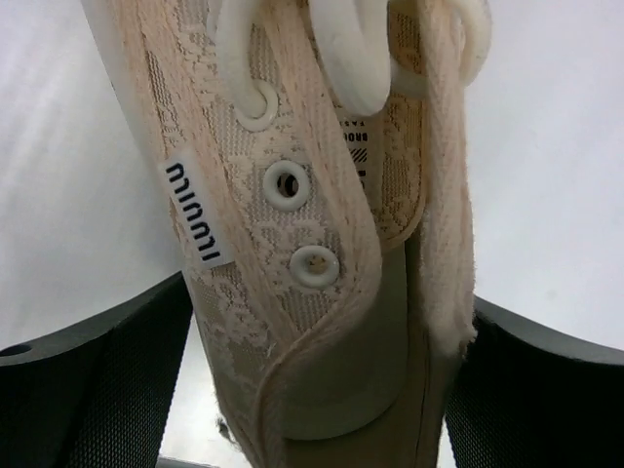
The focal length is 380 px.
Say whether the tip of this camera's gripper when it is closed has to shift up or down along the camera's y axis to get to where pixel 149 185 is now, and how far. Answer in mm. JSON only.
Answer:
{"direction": "up", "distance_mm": 36}

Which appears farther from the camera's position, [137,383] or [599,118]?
[599,118]

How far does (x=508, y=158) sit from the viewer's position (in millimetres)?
167

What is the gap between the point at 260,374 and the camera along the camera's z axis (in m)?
0.091

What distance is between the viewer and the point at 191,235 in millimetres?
86

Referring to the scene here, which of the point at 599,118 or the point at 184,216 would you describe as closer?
the point at 184,216

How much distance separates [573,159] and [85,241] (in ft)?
0.693

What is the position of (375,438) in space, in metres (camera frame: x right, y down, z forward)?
(0.017, 0.055, 0.104)

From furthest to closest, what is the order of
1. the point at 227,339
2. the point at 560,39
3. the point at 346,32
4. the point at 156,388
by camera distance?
the point at 560,39 → the point at 156,388 → the point at 227,339 → the point at 346,32

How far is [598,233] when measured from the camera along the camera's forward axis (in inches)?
7.80

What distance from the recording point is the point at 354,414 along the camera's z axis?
0.103 m

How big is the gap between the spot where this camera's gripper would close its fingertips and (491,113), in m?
0.104

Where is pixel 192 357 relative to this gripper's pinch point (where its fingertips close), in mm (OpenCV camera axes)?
(-50, 35, 19)

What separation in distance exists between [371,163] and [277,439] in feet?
0.242

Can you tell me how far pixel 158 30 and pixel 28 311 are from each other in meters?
0.125

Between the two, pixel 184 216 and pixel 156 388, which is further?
pixel 156 388

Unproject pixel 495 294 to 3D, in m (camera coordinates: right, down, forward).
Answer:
(0.095, 0.031, 0.197)

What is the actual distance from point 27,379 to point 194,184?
0.148 ft

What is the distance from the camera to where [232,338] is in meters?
0.090

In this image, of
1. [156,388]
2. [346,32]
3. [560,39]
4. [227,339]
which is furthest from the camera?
[560,39]

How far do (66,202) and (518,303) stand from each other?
214mm

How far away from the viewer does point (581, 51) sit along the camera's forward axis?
0.512 ft

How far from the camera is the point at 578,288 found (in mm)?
211

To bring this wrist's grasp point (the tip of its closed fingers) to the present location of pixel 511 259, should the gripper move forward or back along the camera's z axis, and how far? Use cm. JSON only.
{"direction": "forward", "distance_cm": 4.1}

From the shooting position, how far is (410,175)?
0.084 meters

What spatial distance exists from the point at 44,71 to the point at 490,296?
209 millimetres

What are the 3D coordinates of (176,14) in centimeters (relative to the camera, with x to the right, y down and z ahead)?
(-2.7, -4.3, 7.4)
